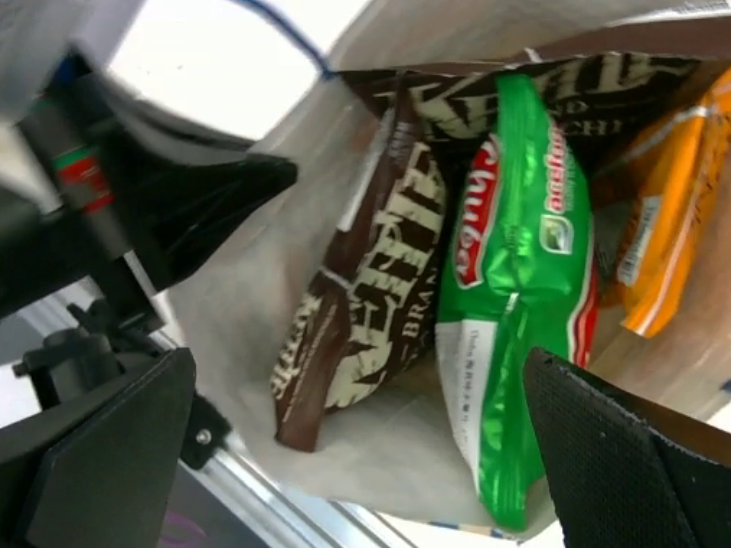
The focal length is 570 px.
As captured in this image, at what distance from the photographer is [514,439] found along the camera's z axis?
21.8cm

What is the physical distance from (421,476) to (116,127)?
17.9 cm

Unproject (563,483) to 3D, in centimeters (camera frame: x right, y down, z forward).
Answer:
(4.2, 4.5, 12.0)

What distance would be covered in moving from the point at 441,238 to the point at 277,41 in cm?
35.8

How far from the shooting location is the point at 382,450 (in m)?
0.258

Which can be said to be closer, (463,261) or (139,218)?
(139,218)

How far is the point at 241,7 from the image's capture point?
56.6 cm

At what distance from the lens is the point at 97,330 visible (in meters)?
0.563

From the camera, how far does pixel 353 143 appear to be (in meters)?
0.278

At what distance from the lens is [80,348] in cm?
44.4

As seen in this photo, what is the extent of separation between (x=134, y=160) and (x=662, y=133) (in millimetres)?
209

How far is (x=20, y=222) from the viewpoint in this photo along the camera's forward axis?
173 mm

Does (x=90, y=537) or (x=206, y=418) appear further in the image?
(x=206, y=418)

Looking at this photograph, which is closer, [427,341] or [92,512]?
[92,512]

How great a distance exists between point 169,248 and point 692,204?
0.201 m

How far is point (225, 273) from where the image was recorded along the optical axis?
0.911 feet

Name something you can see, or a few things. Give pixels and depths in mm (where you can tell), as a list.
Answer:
- dark brown packets (371, 287): 268 mm
- green-and-white packet (518, 356)
- orange packet (674, 201): 212 mm

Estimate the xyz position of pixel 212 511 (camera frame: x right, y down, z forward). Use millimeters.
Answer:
(-147, 228, 539)
